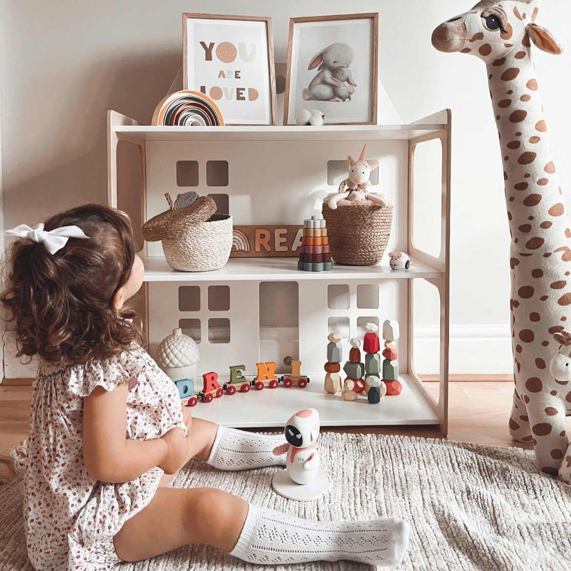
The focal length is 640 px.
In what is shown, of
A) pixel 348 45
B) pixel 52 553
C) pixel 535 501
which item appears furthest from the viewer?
pixel 348 45

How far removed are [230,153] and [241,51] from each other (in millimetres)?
268

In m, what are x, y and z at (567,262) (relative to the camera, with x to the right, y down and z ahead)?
(0.55, -0.04, 1.26)

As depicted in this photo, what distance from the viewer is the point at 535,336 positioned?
1.27 meters

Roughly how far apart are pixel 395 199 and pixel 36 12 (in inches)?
42.5

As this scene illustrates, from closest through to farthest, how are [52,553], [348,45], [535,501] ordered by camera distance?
[52,553], [535,501], [348,45]

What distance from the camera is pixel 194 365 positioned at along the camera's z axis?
1.66m

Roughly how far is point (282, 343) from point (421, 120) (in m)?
0.71

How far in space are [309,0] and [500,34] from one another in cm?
63

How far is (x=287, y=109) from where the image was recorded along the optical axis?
1.60 meters

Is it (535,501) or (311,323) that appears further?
(311,323)

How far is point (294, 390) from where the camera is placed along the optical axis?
5.58 feet

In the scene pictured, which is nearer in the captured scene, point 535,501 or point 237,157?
point 535,501

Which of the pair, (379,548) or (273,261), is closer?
(379,548)

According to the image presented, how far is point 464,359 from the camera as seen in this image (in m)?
1.89

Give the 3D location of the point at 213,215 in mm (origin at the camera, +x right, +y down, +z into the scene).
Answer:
(-184, -177, 1635)

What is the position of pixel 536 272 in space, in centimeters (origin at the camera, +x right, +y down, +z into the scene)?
(49, -3, 126)

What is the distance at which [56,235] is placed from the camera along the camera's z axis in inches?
33.1

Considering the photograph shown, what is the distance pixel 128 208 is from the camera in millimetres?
1772

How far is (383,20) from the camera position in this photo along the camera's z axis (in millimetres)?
1726

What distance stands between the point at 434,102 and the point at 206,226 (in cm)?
76

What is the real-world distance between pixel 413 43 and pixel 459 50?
0.46 m

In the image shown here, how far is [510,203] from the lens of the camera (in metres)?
1.30
